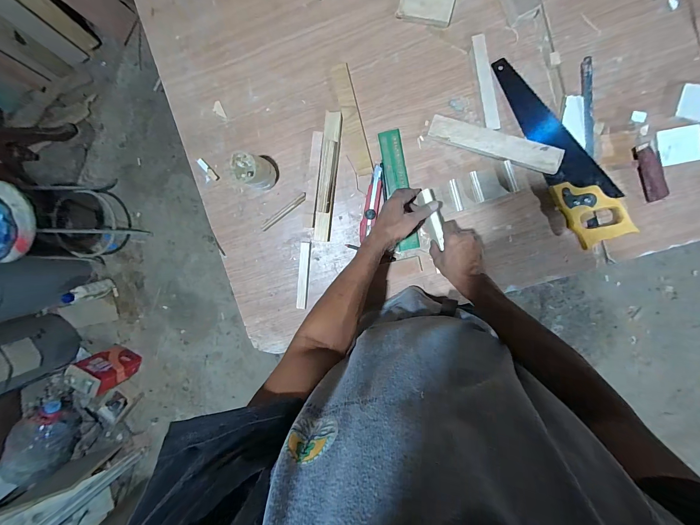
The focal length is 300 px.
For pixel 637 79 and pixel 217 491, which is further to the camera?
pixel 637 79

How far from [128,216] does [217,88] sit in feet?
3.98

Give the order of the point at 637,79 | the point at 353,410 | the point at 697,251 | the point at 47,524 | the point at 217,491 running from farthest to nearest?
1. the point at 47,524
2. the point at 697,251
3. the point at 637,79
4. the point at 353,410
5. the point at 217,491

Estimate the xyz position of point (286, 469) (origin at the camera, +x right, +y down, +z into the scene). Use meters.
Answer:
(-0.044, 0.144, 0.209)

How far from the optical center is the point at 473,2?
0.59 meters

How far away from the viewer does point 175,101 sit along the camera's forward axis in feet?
2.19

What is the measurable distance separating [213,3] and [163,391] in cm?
179.6

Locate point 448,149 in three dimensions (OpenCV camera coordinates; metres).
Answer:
(0.205, -0.237, 0.625)

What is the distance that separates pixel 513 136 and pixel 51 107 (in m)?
2.06

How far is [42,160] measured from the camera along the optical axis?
1.50m

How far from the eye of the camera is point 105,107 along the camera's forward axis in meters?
1.48

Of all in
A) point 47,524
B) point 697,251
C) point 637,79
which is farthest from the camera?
point 47,524

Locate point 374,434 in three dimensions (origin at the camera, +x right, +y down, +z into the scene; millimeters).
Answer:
(19, 130, 225)

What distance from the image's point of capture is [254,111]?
0.66 m

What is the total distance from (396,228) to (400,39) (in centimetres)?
40.6

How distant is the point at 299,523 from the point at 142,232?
1745 mm

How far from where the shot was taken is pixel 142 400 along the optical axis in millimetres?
1669

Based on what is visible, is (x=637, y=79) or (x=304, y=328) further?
(x=637, y=79)

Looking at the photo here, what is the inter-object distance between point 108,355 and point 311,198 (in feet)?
5.20

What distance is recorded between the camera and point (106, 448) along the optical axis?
69.44 inches

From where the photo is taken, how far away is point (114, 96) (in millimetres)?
1457

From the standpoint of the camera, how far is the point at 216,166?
2.241ft

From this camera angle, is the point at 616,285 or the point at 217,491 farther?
the point at 616,285
